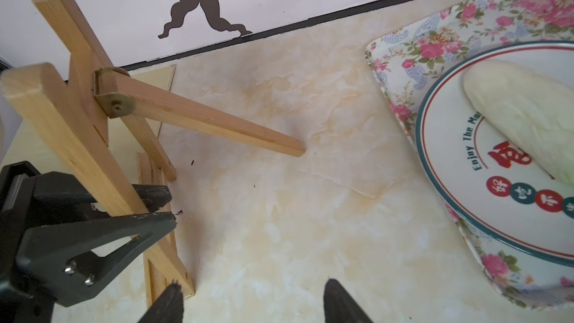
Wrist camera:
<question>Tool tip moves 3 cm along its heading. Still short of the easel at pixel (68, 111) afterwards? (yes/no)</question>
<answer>Yes</answer>
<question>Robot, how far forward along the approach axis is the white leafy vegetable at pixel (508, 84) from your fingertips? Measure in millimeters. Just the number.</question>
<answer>161</answer>
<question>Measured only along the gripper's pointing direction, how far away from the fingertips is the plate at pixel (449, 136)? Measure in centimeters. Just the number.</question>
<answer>17.3</answer>
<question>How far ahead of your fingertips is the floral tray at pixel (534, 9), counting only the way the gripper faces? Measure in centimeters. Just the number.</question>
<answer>26.4</answer>
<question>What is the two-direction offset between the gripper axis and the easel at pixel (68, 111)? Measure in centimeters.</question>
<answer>8.9 to the left, 5.7 up</answer>
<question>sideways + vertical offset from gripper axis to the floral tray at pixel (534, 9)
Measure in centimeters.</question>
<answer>32.9 to the right, 11.0 up</answer>
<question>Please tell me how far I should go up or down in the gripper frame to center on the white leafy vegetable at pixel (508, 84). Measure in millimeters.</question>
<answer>48 up</answer>
